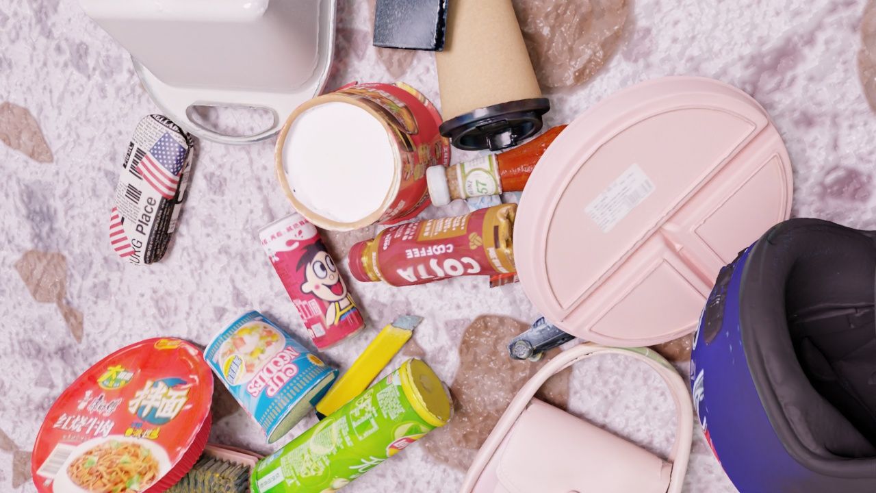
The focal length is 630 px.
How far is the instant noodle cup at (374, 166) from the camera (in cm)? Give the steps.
Opposite edges: (275, 156), (450, 156)
Physical span ≈ 15.1 cm
Span in the image = 450 − 275 = 175 px
Distance = focal length × physical span ÷ span in the image = 630 × 15.1 ÷ 175 = 54.4 cm
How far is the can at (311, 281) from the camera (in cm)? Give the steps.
Opposite edges: (278, 219), (343, 340)
Physical span ≈ 13.4 cm
Span in the image = √((343 − 278)² + (340 − 219)²) = 137 px
Distance = focal length × physical span ÷ span in the image = 630 × 13.4 ÷ 137 = 61.6 cm
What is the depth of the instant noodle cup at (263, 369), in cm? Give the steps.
Opposite edges: (230, 324), (308, 412)
Physical span ≈ 11.9 cm
Span in the image = √((308 − 230)² + (412 − 324)²) = 118 px
Distance = focal length × physical span ÷ span in the image = 630 × 11.9 ÷ 118 = 63.5 cm
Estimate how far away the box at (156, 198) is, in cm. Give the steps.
Opposite edges: (170, 120), (130, 262)
Physical span ≈ 15.2 cm
Span in the image = √((170 − 130)² + (262 − 120)²) = 148 px
Distance = focal length × physical span ÷ span in the image = 630 × 15.2 ÷ 148 = 64.7 cm
